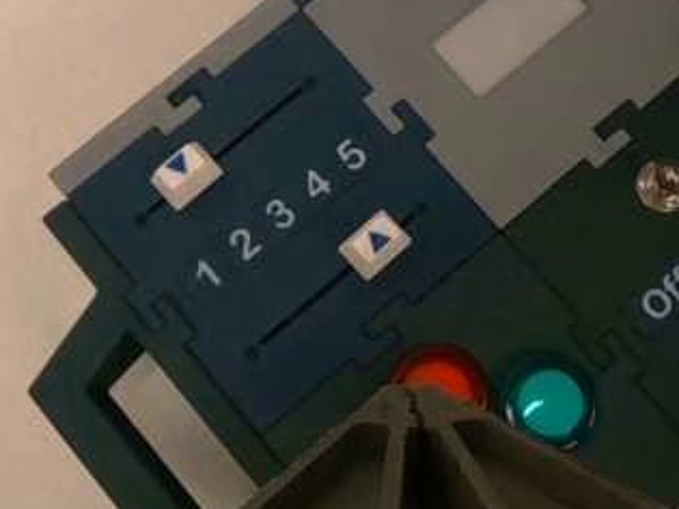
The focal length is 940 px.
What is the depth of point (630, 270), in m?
0.295
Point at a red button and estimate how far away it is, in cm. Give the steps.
Position in the image: (438, 367)
Opposite edges: (404, 359), (487, 382)
Size in pixels = sqrt((487 - 404)^2 + (382 - 359)^2) = 86 px
True size ≈ 2.6 cm
Distance = focal length * true size / size in pixels = 940 * 2.6 / 86 = 28.4 cm
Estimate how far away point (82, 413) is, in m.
0.289
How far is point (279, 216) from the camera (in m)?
0.298
